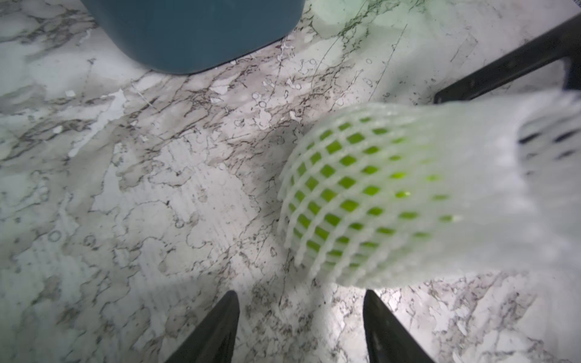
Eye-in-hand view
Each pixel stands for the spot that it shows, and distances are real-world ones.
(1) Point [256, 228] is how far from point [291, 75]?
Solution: About 11.2cm
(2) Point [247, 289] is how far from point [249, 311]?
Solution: About 1.0cm
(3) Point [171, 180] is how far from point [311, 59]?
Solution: About 13.6cm
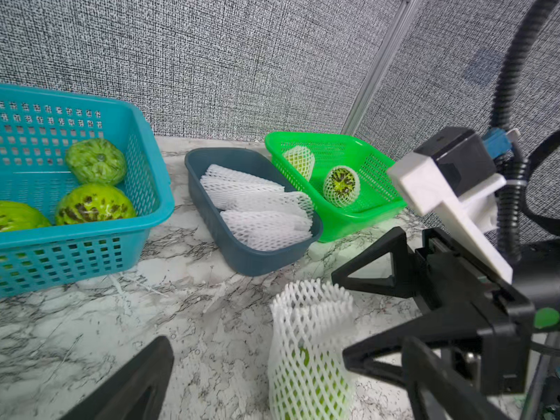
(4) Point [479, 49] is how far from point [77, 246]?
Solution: About 85.3cm
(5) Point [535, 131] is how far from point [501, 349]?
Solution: About 64.4cm
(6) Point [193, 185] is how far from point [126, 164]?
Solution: About 10.0cm
